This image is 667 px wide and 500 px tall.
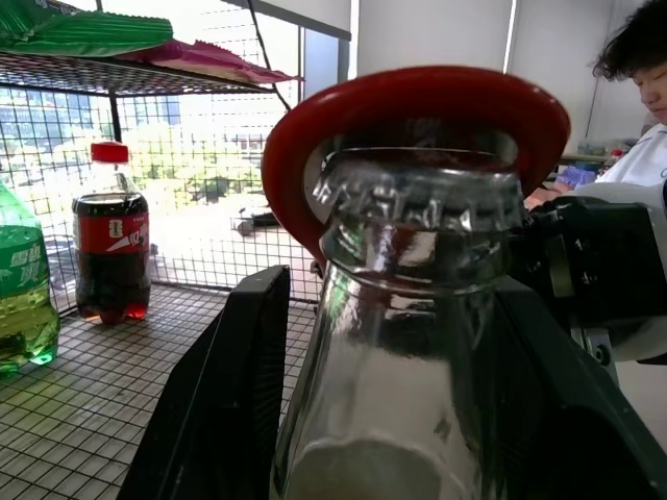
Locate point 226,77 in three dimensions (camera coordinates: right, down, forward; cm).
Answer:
(-7.8, -12.3, 29.2)

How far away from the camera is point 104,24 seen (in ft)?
0.559

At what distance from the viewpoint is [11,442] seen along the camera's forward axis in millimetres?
234

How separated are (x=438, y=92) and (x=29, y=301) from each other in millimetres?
321

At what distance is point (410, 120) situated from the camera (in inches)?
2.70

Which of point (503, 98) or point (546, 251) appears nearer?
point (503, 98)

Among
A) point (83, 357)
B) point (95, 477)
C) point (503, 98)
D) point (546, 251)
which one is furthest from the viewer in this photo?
point (83, 357)

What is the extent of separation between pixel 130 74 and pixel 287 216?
25.8 centimetres

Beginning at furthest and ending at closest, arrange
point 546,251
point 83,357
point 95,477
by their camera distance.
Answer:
point 83,357 → point 95,477 → point 546,251

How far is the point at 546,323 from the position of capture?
7.3 centimetres

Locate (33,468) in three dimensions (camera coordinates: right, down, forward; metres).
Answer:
(-0.161, 0.118, 0.217)

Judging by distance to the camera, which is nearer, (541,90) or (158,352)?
(541,90)

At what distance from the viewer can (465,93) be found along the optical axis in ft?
0.204

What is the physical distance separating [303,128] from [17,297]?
0.965 feet

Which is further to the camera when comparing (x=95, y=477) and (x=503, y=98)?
(x=95, y=477)

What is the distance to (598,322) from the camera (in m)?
0.136

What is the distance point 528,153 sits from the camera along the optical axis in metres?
0.072

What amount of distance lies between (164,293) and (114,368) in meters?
0.142

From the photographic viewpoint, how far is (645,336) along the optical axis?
14.6 cm

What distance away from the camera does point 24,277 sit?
0.893 feet

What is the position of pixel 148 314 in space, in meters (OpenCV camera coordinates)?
(-0.181, 0.063, 0.398)

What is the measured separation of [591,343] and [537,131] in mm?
100

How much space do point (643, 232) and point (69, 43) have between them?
0.222 m
